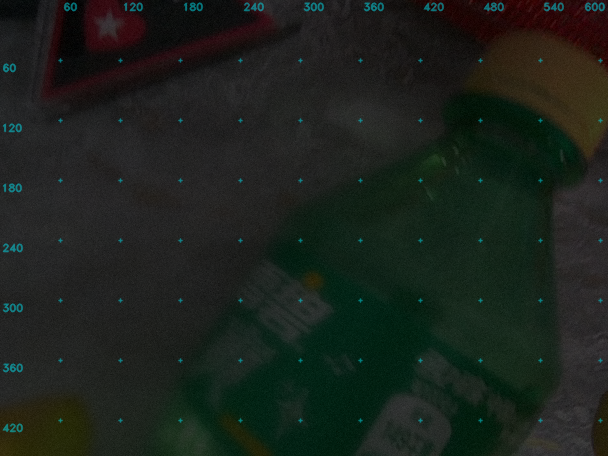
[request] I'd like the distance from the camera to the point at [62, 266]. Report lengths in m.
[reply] 0.128
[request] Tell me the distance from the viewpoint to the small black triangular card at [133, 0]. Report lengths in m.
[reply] 0.124
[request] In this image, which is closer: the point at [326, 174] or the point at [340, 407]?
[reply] point at [340, 407]
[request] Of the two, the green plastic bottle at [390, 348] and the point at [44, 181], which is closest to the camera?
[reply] green plastic bottle at [390, 348]
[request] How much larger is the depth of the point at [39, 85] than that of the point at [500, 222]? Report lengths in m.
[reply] 0.035
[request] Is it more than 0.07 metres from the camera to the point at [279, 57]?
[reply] Yes
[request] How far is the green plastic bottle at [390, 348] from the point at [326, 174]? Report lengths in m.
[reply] 0.066
